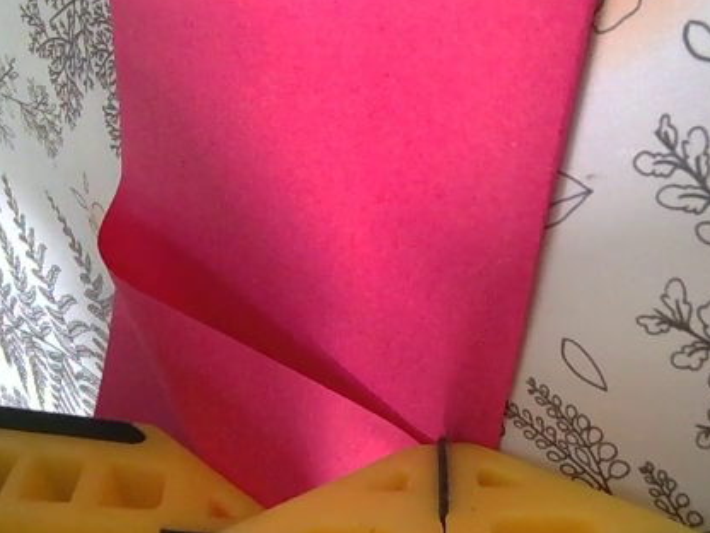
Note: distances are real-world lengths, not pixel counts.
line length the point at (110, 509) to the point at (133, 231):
5cm
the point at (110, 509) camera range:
11cm
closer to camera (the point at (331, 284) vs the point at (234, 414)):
The point at (331, 284)
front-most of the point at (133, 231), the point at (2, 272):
The point at (133, 231)
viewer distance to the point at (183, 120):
12cm
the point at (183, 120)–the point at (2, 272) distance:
14cm
